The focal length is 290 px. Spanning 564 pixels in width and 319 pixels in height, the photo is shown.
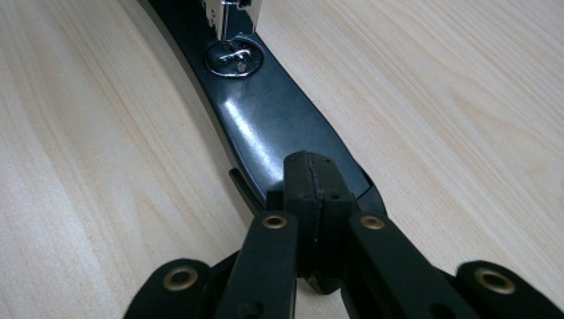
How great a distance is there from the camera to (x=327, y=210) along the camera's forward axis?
75mm

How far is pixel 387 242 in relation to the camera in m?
0.064

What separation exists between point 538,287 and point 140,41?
0.744ft

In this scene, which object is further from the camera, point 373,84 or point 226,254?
point 373,84

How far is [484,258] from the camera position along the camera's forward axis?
134 millimetres

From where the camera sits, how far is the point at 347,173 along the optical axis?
121mm

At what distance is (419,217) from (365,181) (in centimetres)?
3.9

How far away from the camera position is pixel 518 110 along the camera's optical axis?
0.179 meters

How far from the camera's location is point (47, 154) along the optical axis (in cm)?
11.8

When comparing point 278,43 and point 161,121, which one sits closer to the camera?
point 161,121

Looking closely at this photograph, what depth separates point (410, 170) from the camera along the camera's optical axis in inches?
5.77

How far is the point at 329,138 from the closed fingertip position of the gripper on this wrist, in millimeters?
24

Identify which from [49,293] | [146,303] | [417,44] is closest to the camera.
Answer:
[146,303]

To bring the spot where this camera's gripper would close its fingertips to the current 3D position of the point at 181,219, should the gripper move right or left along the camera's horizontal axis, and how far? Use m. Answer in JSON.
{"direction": "left", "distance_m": 0.049}

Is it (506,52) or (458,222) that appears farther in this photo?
(506,52)

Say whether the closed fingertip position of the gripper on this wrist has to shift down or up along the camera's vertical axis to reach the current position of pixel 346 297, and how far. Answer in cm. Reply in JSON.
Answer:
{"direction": "down", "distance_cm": 3.0}

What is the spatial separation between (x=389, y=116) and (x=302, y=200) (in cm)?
10.4

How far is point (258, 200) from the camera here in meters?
0.109

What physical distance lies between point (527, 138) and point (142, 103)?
0.705ft

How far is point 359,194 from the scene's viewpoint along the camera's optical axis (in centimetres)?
11.5

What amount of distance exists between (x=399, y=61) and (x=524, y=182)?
9.7cm

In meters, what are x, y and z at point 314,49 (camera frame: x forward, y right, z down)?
(0.168, 0.019, -0.064)

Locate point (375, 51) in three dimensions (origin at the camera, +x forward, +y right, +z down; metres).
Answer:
(0.177, 0.058, -0.066)

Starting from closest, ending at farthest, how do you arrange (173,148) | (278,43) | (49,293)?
(49,293)
(173,148)
(278,43)

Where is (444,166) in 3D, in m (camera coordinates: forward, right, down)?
(0.152, 0.086, 0.004)

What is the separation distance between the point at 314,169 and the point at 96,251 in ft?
0.286

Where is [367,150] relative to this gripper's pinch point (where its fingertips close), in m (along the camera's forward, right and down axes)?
(0.034, 0.035, -0.011)
